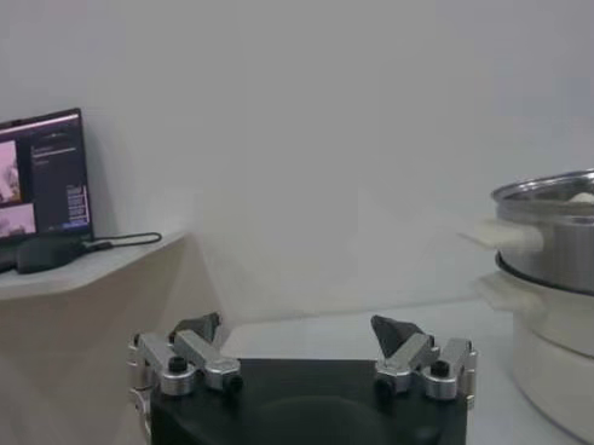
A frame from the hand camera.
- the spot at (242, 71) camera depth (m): 0.730
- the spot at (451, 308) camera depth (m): 0.684
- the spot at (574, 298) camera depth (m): 0.327
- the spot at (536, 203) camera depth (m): 0.348
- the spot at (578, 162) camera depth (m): 0.670
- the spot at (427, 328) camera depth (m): 0.632
